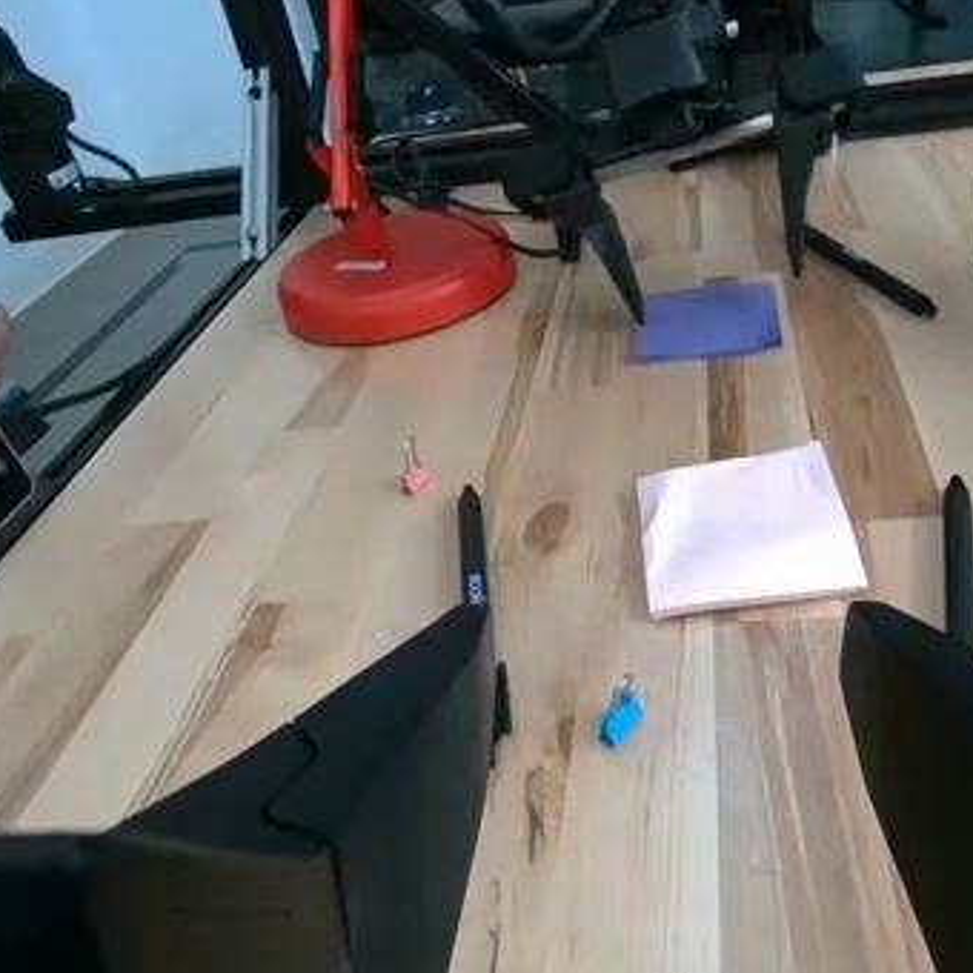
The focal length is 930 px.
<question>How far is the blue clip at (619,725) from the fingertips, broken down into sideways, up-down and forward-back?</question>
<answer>Left 0.2 inches, then down 4.6 inches, then forward 5.8 inches.</answer>
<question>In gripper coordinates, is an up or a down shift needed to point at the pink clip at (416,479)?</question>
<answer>Down.</answer>
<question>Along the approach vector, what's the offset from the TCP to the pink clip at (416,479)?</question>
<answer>11.5 inches.</answer>
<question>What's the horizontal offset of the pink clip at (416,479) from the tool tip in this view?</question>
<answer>Left 3.7 inches.</answer>
